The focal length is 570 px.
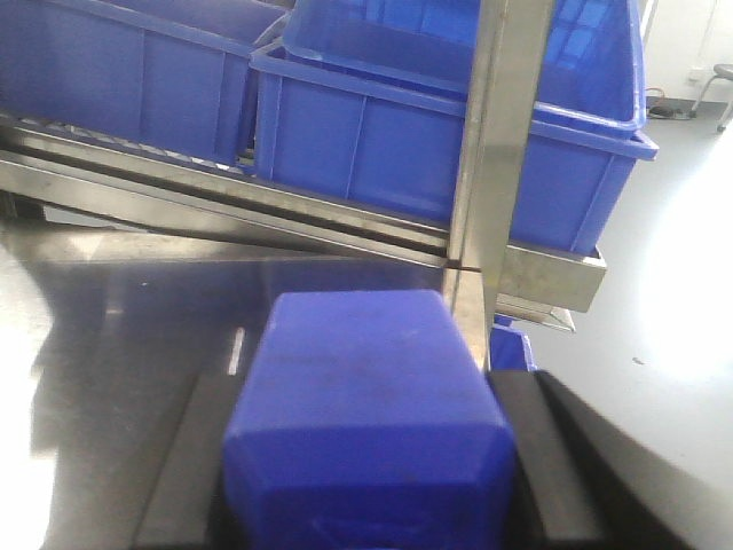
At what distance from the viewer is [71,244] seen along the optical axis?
0.672m

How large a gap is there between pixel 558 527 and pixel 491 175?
0.583 metres

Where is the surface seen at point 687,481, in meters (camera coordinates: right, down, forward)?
(0.043, 0.030, 0.075)

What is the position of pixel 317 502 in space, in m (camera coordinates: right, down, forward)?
(-0.006, 0.034, 0.078)

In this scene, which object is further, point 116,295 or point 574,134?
point 574,134

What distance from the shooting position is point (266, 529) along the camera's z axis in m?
0.079

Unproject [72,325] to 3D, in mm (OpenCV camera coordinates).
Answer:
(-270, 65, 532)

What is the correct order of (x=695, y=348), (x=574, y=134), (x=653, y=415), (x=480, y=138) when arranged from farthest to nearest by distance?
(x=695, y=348), (x=653, y=415), (x=574, y=134), (x=480, y=138)

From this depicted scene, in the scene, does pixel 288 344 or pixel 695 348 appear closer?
pixel 288 344

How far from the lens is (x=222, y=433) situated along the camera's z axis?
0.090 meters

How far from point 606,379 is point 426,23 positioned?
1.406 meters

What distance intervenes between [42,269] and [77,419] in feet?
0.826

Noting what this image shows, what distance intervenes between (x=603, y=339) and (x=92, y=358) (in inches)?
77.82

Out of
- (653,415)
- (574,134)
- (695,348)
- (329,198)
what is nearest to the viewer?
(574,134)

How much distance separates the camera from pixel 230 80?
0.732m

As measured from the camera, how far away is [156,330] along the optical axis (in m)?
0.536

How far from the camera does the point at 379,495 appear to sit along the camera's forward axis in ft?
0.254

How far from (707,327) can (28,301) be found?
2377 millimetres

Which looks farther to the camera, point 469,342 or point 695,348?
point 695,348

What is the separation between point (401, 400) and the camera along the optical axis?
8.5 centimetres

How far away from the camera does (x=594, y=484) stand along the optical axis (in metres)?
0.081

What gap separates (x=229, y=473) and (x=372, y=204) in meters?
0.675

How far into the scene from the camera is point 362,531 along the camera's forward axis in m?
0.079
